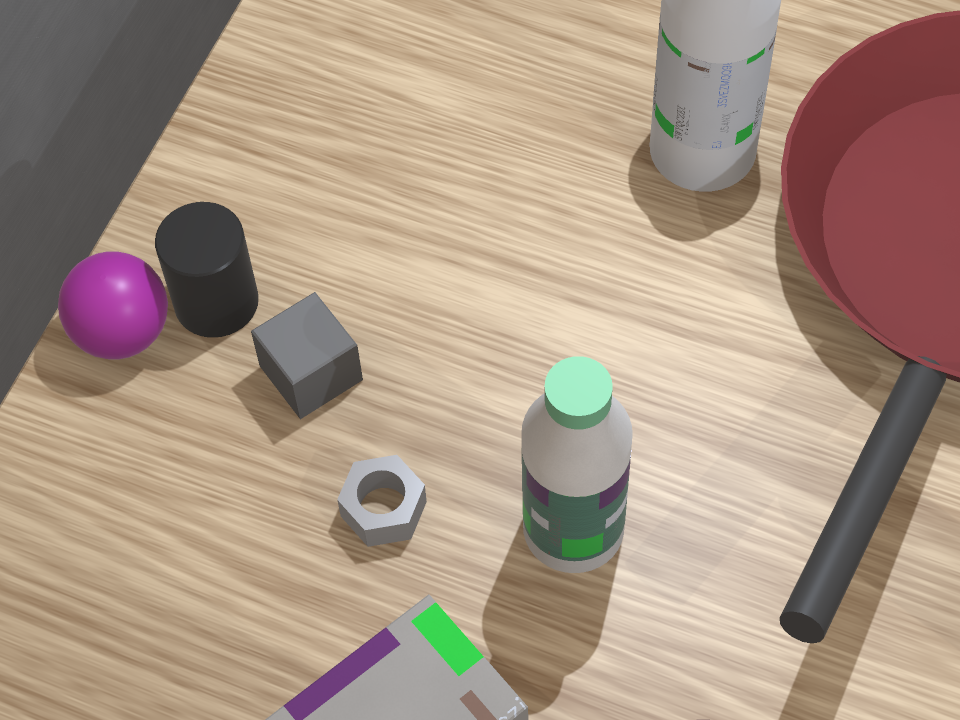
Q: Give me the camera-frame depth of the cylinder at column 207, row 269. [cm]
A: Around 102.4cm
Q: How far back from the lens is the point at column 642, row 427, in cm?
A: Around 104.5cm
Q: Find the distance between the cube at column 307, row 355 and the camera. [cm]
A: Around 102.6cm
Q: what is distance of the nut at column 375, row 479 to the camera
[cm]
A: Around 102.2cm
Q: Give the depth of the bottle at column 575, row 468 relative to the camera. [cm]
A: Around 91.1cm
